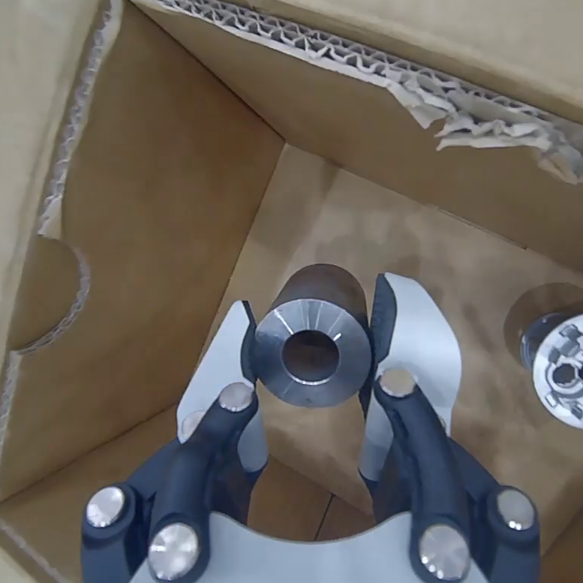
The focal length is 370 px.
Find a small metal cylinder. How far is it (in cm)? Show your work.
Location: (312, 341)
Edge pixels: (254, 335), (368, 335)
Size in pixels = 368 - 254 = 114 px
True size ≈ 3.4 cm
Distance = focal length · true size / size in pixels = 370 · 3.4 / 114 = 11.0 cm
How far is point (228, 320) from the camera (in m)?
0.114
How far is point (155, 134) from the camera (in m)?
0.150
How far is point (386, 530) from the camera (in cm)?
6.3
